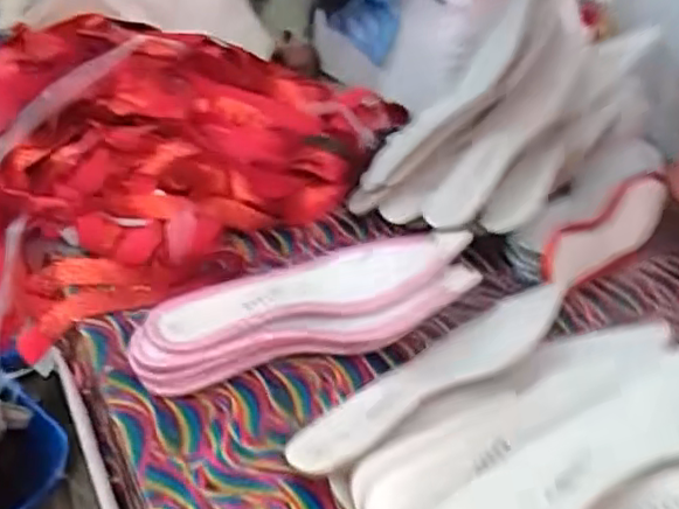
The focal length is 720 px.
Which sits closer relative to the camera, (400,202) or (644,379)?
(644,379)

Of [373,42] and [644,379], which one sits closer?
[644,379]

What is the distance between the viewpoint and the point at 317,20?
3.876 ft

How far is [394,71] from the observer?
1.05 meters

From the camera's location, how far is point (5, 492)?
3.651 ft

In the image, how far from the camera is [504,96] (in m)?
0.71

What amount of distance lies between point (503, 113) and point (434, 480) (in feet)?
1.38

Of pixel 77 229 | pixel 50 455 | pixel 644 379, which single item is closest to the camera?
pixel 644 379

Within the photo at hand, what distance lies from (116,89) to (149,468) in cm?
41.7

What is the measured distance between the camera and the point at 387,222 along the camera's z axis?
726 millimetres

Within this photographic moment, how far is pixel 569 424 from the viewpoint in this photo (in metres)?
0.43

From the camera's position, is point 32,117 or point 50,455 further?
point 50,455

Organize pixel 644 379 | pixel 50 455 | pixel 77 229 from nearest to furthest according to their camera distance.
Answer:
pixel 644 379 → pixel 77 229 → pixel 50 455

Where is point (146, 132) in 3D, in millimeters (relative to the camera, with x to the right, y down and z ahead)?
(-181, -115, 671)

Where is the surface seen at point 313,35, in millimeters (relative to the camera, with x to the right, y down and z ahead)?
(-44, -376, 1239)

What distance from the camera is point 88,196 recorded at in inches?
25.38

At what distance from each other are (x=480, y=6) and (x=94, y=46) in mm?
462

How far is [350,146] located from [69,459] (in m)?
0.70

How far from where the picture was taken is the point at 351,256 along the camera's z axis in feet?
1.99

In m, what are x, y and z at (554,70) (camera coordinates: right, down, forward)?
(0.212, -0.182, 0.724)

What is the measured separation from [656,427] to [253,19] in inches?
32.74

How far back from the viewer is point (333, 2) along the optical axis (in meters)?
1.08

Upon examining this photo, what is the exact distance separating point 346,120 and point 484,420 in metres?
0.45
